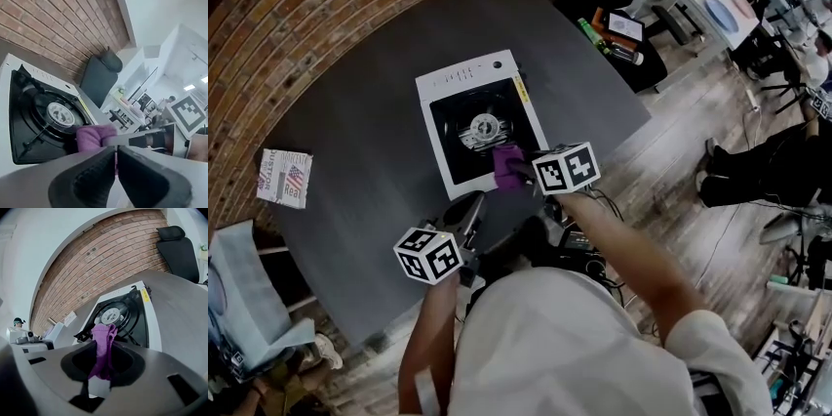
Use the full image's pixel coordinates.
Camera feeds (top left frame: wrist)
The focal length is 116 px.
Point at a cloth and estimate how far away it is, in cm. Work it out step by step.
Pixel: (95, 138)
Endpoints: (75, 139), (114, 134)
Apparent size = sqrt((114 - 75)^2 + (139 - 134)^2) = 39 px
Actual size ≈ 7.0 cm
Depth = focal length * actual size / apparent size = 116 * 7.0 / 39 = 20.8 cm
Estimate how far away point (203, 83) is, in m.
3.772
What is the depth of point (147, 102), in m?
3.467
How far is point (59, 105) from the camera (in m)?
0.259
